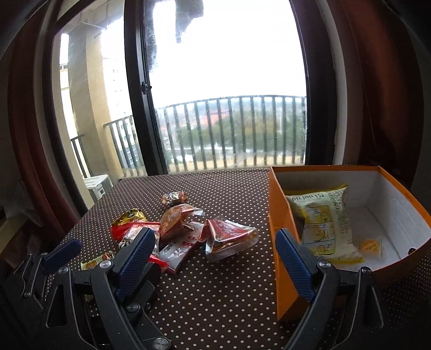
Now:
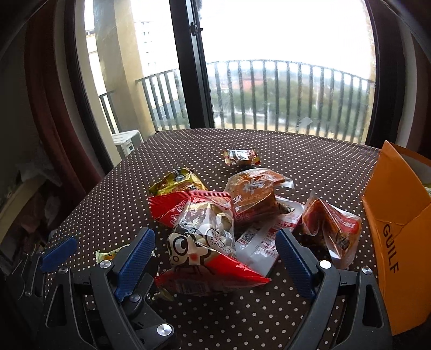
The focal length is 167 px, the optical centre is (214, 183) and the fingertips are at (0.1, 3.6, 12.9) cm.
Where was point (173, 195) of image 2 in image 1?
[124, 225]
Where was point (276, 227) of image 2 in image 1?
[187, 240]
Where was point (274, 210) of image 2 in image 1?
[183, 229]
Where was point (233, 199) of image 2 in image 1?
[162, 225]
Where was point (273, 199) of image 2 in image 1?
[181, 223]
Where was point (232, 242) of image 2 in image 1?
[157, 250]
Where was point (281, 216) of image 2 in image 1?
[189, 232]
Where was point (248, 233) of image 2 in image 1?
[169, 245]
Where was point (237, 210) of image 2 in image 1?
[162, 232]
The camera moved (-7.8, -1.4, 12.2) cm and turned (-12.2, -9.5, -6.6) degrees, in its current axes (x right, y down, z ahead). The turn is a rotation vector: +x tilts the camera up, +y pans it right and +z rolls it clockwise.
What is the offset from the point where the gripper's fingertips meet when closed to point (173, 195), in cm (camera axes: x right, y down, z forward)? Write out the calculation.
Match in image 1: (124, 225)
Lens distortion: too large to triangulate
Depth ≈ 18.8 cm
Right of the camera = (x - centre x) * depth / focal length = (173 - 214) * 18.8 / 167 = -4.6 cm
Down from the camera = (y - centre y) * depth / focal length = (195 - 183) * 18.8 / 167 = 1.4 cm
From the fingertips = (right, down, depth) - fingertips = (-4.6, 1.4, 18.8) - (0.1, 3.6, 12.9) = (-4.7, -2.2, 5.9) cm
If I closed now, would that point be between the fingertips? no
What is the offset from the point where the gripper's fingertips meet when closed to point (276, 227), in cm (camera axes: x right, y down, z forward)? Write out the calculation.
Match in image 1: (187, 240)
Lens distortion: too large to triangulate
Depth ≈ 17.4 cm
Right of the camera ≈ 7.0 cm
Down from the camera ≈ 4.9 cm
From the fingertips = (right, down, depth) - fingertips = (7.0, 4.9, 17.4) - (0.1, 3.6, 12.9) = (6.9, 1.3, 4.5) cm
If I closed now, would that point be between the fingertips? no
